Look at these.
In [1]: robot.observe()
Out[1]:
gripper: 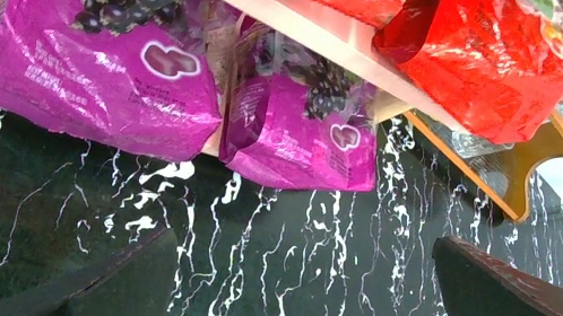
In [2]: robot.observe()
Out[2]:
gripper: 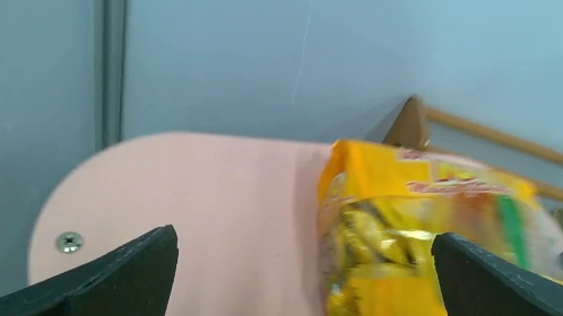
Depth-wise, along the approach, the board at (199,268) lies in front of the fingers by 4.4 cm.
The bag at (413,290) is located 9.9 cm from the end effector's fingertips.
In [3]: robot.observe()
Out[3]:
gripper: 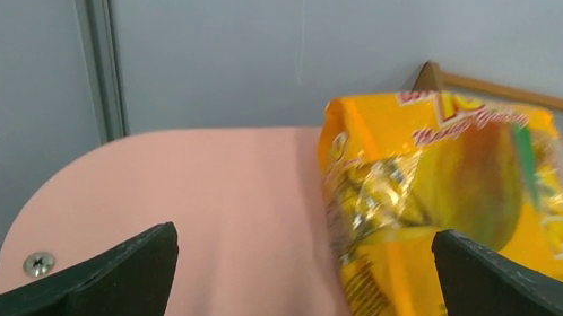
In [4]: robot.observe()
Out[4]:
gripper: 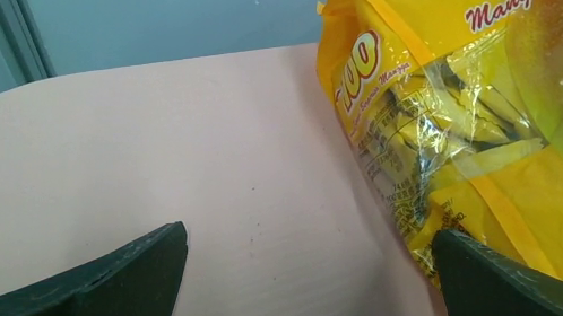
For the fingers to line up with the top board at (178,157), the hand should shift 5.2 cm to the left.
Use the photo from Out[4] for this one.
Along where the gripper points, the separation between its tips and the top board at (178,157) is 3.9 cm.
